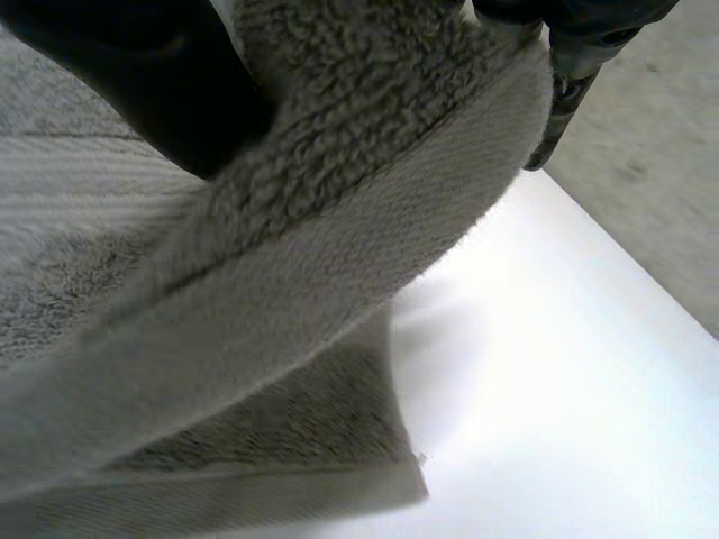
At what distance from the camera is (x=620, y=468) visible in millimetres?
298

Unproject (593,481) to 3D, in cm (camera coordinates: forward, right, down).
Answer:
(28.2, 15.3, 13.9)

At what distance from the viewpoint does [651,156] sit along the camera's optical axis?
21.06 inches

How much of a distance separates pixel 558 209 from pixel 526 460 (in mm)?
354

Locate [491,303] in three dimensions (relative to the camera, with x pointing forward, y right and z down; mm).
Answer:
(347, 106, 30)

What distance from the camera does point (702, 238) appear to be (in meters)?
0.511

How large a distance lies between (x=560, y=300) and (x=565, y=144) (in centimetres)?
30.6

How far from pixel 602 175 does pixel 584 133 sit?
0.202 ft

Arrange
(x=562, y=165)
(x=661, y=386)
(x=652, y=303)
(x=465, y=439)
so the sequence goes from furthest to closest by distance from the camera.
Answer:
1. (x=562, y=165)
2. (x=652, y=303)
3. (x=661, y=386)
4. (x=465, y=439)

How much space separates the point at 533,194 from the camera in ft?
1.712

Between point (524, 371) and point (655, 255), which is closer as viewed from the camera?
point (524, 371)

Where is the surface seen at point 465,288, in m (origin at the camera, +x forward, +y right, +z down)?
(0.348, 0.086, 0.017)

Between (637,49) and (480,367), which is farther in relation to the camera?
(637,49)

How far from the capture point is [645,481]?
30.0 centimetres

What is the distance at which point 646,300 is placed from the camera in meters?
0.489

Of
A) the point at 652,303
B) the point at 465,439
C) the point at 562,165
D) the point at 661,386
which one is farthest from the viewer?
the point at 562,165

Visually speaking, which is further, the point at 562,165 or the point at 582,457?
the point at 562,165

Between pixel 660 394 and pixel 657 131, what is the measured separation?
329mm

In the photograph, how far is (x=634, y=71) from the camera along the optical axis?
0.535 m

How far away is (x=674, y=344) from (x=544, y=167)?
0.286 metres

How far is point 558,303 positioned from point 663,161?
0.288 metres

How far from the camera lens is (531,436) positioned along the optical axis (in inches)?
11.26

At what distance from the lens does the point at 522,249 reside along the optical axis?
0.413 metres
